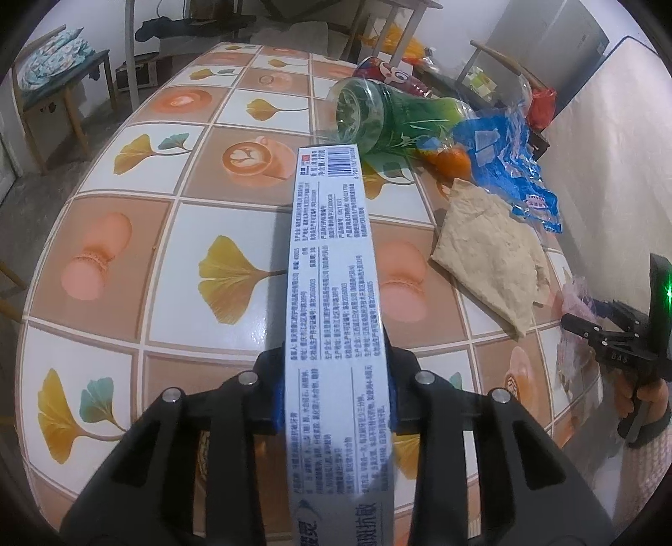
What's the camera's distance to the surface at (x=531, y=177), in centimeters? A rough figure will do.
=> 29 cm
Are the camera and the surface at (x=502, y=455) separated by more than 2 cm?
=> yes
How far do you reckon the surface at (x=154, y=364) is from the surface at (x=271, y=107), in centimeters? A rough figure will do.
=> 26 cm
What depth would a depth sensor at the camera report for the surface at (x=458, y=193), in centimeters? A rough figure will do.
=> 19 cm
